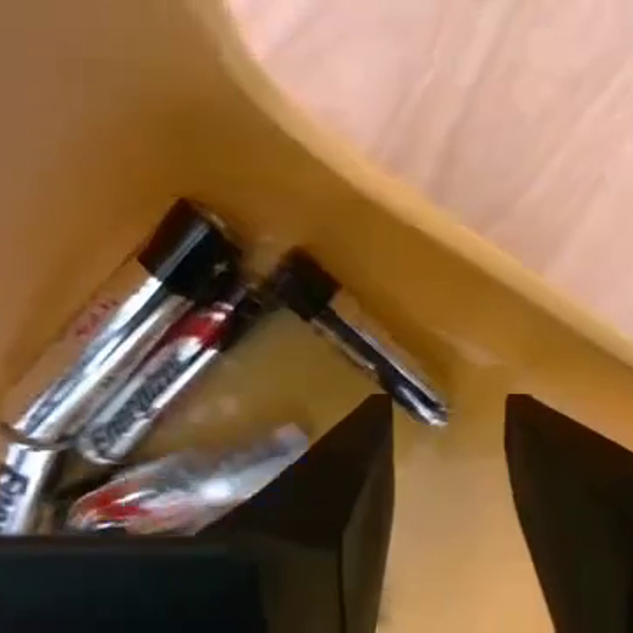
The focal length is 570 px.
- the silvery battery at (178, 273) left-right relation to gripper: left
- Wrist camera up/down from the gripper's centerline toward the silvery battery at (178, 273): up
